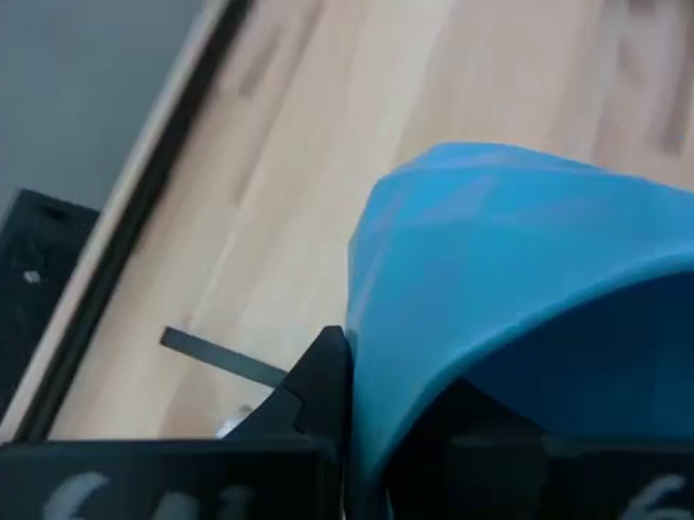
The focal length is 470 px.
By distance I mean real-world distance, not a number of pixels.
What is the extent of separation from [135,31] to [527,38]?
1.37 metres

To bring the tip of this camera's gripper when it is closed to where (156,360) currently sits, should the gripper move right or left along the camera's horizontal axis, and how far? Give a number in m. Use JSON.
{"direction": "left", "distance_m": 0.182}

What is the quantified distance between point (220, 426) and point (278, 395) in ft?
1.26

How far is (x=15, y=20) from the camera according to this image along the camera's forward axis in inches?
57.10

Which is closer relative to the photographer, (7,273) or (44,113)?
(7,273)

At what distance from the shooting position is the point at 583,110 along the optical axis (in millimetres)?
518

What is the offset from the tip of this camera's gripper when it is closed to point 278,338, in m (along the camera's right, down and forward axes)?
(-0.068, 0.055, 0.330)

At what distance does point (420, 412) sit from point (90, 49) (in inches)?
68.98

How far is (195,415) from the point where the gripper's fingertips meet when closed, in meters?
0.36

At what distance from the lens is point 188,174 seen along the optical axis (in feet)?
1.57

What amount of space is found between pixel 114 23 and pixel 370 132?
139.5 cm

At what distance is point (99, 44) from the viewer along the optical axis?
1447 mm

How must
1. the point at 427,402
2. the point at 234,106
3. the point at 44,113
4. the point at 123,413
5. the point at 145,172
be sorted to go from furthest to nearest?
the point at 44,113
the point at 234,106
the point at 145,172
the point at 123,413
the point at 427,402

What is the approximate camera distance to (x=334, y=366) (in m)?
0.08

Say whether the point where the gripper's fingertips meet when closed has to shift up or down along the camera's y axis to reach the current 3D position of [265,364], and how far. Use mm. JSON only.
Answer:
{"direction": "down", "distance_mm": 40}

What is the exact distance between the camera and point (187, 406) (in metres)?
0.42

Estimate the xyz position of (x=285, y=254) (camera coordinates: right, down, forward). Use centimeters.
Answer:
(-6.2, -0.5, 46.2)

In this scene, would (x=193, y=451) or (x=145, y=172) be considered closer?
(x=193, y=451)

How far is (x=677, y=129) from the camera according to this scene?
51.9cm

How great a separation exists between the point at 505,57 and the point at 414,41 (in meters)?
0.10

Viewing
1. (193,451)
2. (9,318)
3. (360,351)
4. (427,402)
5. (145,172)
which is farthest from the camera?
(9,318)

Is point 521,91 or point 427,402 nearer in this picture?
point 427,402

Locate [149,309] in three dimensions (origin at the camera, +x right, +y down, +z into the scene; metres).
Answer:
(-0.192, 0.048, 0.440)

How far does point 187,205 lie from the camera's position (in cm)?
46.9

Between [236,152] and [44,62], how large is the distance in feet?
4.48

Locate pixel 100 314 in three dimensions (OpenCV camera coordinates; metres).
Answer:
(-0.238, 0.052, 0.433)

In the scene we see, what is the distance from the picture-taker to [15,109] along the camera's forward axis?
1.38 metres
